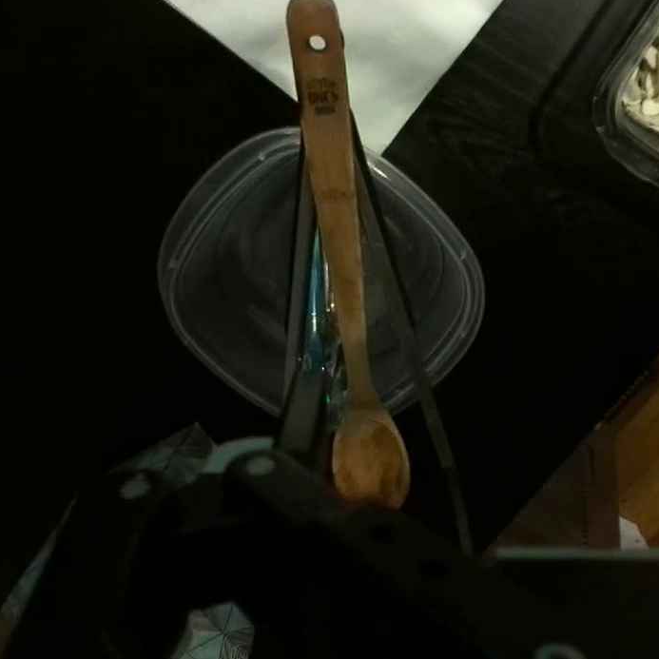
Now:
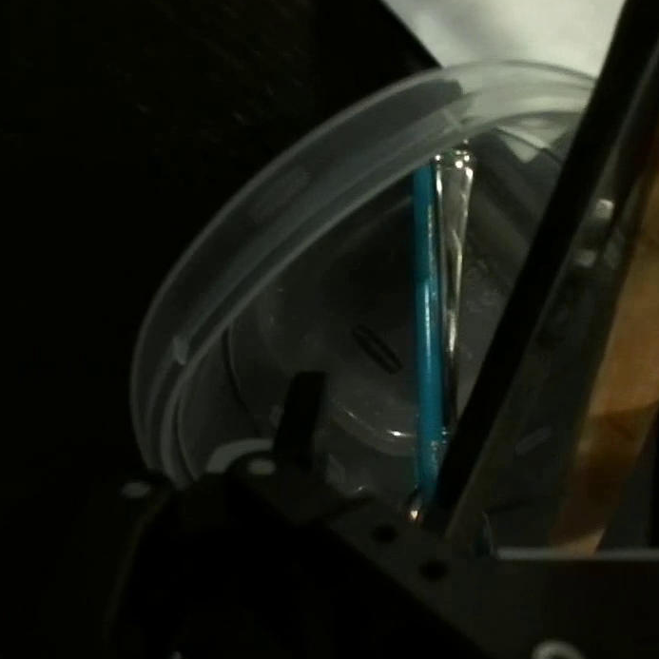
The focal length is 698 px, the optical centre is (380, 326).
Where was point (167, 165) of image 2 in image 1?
[191, 181]
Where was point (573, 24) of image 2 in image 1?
[385, 86]
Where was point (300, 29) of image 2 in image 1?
[245, 107]
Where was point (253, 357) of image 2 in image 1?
[244, 278]
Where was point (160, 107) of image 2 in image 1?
[184, 153]
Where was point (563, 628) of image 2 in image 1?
on the gripper
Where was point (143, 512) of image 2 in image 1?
on the gripper
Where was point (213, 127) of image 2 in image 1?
[210, 160]
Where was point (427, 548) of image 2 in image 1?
on the gripper
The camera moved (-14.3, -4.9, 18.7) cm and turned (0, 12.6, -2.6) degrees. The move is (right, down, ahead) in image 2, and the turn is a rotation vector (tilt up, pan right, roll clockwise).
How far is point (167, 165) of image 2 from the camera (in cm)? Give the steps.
Match in image 1: (191, 181)
Lens distortion: small
Corrected for the turn = (191, 181) rotated by (0, -12.6, 2.6) degrees = (21, 155)
Shift in x = 21 - 167 = -146 px
Pixels from centre = 21 - 380 = -359 px
Depth = (focal length * move right - pixels from centre * move ahead) / shift = (698 * (-14.3) - (-359) * 18.7) / (-146) = (-9981.4 - (-6713.3)) / (-146) = -3268.1 / (-146) = 22.4 cm
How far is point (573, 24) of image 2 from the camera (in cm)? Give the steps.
Match in image 1: (385, 86)
Lens distortion: small
Corrected for the turn = (385, 86) rotated by (0, -12.6, 2.6) degrees = (241, 78)
Shift in x = 241 - 573 = -332 px
Pixels from centre = 241 - 380 = -139 px
Depth = (focal length * move right - pixels from centre * move ahead) / shift = (698 * (-14.3) - (-139) * 18.7) / (-332) = (-9981.4 - (-2599.3)) / (-332) = -7382.1 / (-332) = 22.2 cm
